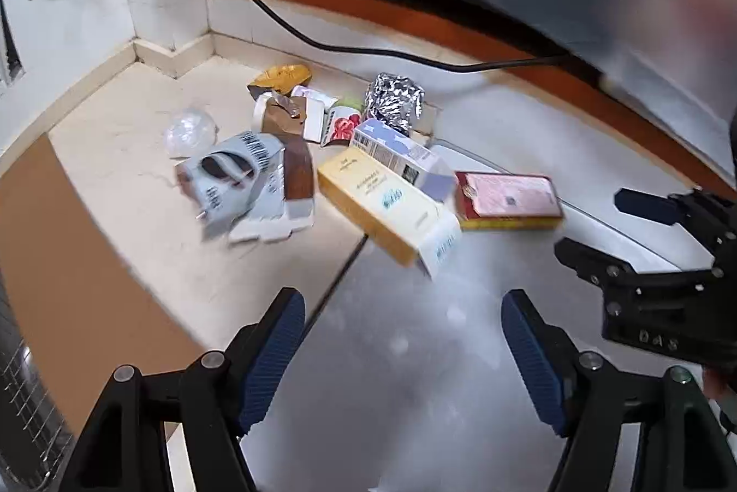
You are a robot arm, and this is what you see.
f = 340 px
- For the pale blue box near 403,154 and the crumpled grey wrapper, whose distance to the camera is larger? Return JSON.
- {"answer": "pale blue box"}
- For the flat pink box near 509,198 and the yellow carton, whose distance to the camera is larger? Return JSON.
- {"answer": "flat pink box"}
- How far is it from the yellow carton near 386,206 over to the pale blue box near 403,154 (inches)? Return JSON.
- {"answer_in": 2.5}
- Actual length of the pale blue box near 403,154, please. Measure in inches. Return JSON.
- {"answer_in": 4.8}
